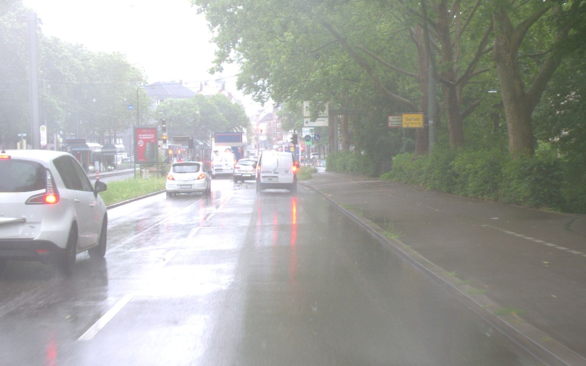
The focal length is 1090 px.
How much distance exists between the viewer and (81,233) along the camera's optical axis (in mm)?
13994

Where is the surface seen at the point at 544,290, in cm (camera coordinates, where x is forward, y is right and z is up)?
(1183, 272, -115)

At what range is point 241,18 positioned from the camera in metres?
40.9

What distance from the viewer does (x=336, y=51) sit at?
56.5 meters

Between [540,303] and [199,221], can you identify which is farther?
[199,221]

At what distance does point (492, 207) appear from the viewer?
2991 cm

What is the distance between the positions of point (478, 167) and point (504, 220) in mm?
9573

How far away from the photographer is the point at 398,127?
57040 mm

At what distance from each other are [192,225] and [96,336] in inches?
1366

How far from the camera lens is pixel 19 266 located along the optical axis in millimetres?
13834

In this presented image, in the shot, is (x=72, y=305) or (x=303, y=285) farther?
(x=303, y=285)

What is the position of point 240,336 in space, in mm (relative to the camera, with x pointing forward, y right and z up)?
(9524, -461, -1332)

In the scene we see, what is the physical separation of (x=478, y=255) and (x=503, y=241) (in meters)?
2.62

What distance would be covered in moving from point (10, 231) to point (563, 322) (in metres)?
6.84

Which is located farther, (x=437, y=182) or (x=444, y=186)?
(x=437, y=182)

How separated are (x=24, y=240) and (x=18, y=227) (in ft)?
0.59

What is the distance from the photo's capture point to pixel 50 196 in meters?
13.4

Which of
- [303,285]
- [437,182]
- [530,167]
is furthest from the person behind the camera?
[303,285]

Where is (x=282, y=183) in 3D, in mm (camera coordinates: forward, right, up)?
(45870, -423, -13)

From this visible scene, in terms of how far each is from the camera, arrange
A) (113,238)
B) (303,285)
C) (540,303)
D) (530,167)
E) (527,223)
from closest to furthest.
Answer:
1. (540,303)
2. (113,238)
3. (527,223)
4. (530,167)
5. (303,285)

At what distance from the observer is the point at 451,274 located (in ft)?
46.3

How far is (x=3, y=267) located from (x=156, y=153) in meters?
44.6

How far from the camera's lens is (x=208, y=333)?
980cm
